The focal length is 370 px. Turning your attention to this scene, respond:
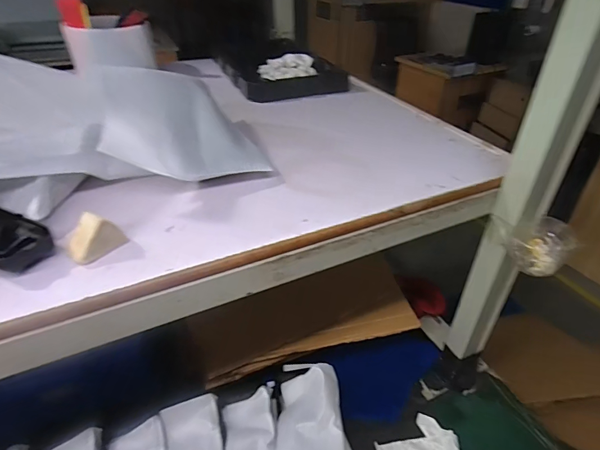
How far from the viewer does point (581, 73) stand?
0.372 m

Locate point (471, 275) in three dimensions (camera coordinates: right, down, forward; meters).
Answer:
(0.279, 0.083, 0.588)

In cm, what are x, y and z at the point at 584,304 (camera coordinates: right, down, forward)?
(131.5, 36.8, 163.5)

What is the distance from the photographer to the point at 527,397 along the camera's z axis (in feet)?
2.646

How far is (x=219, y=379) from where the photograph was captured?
645 millimetres

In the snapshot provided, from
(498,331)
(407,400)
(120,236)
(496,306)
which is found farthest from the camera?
(498,331)

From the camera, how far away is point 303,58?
93.3 centimetres

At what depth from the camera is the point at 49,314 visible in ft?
1.071

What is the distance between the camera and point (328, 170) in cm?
53.4

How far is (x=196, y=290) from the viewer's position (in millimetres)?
372

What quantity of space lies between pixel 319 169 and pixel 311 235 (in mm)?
160

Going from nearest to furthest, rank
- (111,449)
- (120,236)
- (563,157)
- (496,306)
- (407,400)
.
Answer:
(120,236)
(563,157)
(111,449)
(496,306)
(407,400)

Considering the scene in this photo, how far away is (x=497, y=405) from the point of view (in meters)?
0.702

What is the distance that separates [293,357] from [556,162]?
515 millimetres

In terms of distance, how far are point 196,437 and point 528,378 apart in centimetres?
74.1

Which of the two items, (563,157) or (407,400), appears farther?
(407,400)

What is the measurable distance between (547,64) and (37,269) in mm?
562

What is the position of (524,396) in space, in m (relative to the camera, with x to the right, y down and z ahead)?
(0.508, 0.388, 0.809)

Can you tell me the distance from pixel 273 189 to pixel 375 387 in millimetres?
467

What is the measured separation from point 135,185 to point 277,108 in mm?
336

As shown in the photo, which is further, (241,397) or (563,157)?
(241,397)

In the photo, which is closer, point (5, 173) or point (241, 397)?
point (5, 173)

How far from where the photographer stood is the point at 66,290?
1.126 ft
